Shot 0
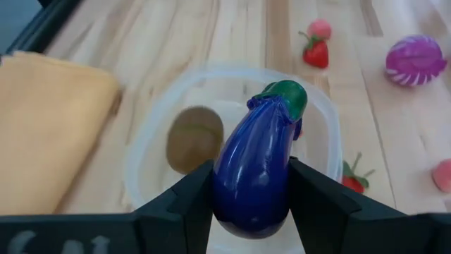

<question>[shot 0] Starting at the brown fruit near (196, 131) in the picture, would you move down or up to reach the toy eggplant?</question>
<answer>down</answer>
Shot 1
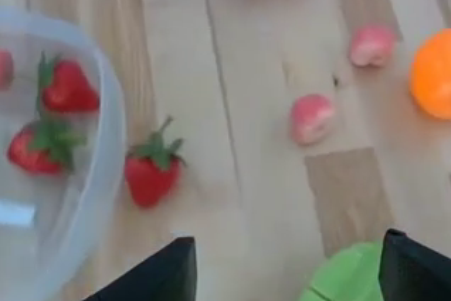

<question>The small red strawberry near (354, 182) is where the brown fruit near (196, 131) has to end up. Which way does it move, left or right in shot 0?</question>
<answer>right</answer>
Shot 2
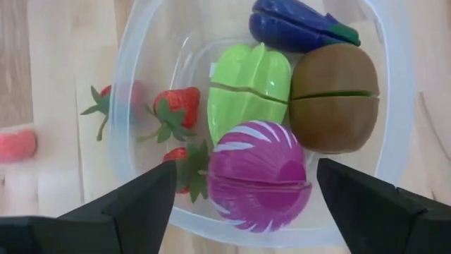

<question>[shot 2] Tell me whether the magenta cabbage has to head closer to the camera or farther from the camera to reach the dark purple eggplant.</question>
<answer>farther</answer>
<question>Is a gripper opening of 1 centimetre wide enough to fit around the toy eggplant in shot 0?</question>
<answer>No</answer>
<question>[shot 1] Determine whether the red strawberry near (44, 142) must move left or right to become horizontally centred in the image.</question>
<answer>right</answer>
